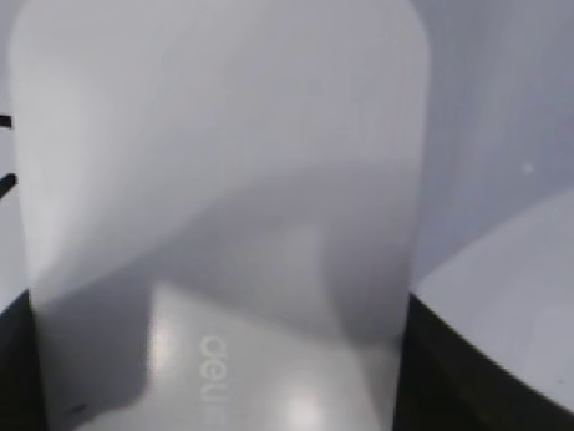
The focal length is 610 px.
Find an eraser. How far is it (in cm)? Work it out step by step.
Pixel: (218, 228)
Edges: (25, 236), (414, 236)
Size in pixels = 414 - 25 = 389 px
Physical size ≈ 6.0 cm
Distance from the camera = focal length · physical size / size in pixels = 610 · 6.0 / 389 = 9.4 cm
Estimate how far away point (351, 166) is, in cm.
9.1
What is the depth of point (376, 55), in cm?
8.6
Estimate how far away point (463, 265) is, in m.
0.16
